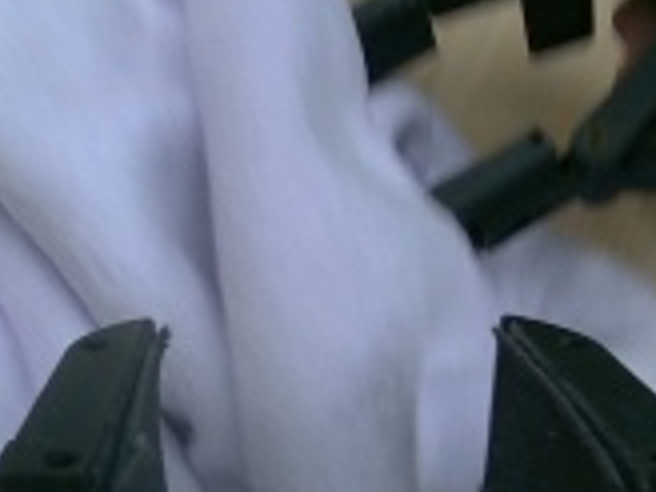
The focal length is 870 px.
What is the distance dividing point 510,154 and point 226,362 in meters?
0.085

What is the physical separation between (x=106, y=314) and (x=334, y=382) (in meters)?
0.057

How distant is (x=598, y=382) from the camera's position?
0.088 metres

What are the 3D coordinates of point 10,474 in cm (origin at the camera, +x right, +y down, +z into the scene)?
(-2.6, 1.9, 6.8)

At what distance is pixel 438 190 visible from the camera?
7.79 inches

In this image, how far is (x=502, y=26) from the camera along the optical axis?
1.120 feet

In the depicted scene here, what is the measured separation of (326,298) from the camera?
0.126 m

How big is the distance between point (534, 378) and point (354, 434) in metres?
0.026

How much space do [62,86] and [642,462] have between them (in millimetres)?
144

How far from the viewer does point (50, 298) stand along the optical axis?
15.9 centimetres

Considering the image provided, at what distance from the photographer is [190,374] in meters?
0.142

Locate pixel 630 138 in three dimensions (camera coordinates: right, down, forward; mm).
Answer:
(63, -22, 192)

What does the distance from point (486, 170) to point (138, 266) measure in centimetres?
8.3

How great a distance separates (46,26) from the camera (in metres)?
0.189

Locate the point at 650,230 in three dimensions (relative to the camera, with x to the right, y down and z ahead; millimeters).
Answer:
(103, -4, 294)

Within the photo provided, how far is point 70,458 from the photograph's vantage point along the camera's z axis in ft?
0.235

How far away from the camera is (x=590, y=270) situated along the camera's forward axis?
0.257m
